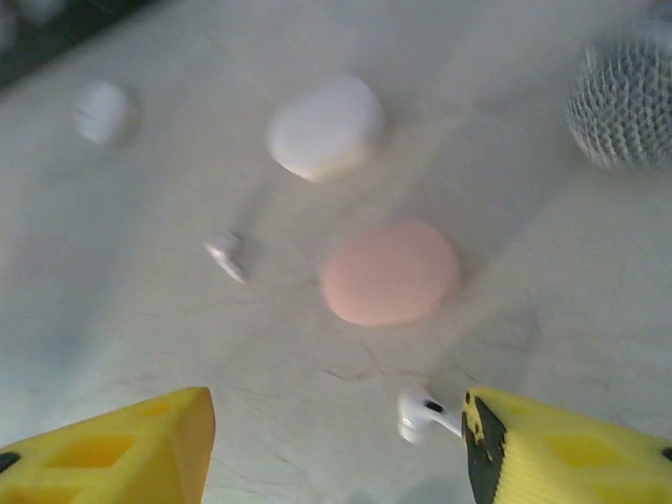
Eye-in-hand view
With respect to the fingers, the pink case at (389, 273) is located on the right.
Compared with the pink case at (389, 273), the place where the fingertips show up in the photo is lower.
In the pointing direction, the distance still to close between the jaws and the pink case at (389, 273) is 3 inches.
